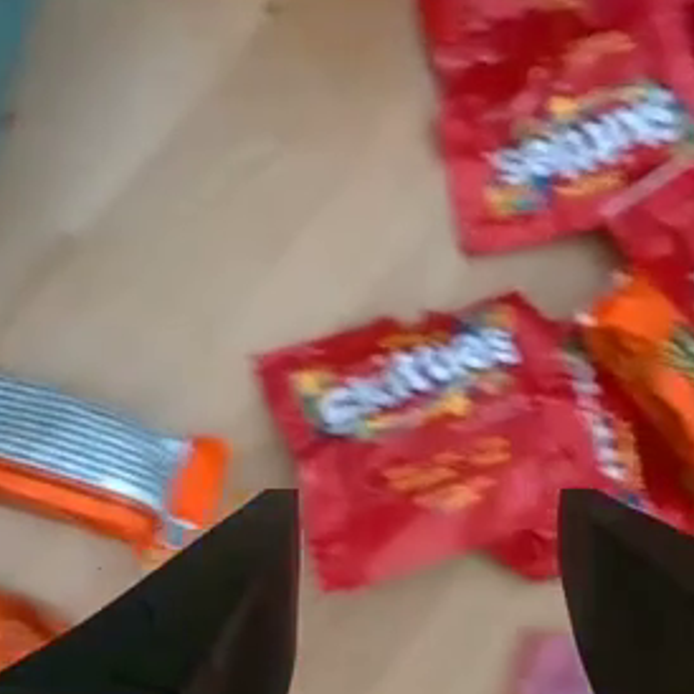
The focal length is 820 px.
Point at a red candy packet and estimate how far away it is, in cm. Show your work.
Position in the image: (426, 414)
Opposite edges: (301, 473), (570, 393)
Size in pixels = sqrt((570 - 301)^2 + (473 - 393)^2) = 281 px
True size ≈ 7.8 cm
Depth = focal length * true size / size in pixels = 820 * 7.8 / 281 = 22.8 cm
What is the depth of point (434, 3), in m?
0.250
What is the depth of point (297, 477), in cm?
23.1
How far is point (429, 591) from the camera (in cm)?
23.3
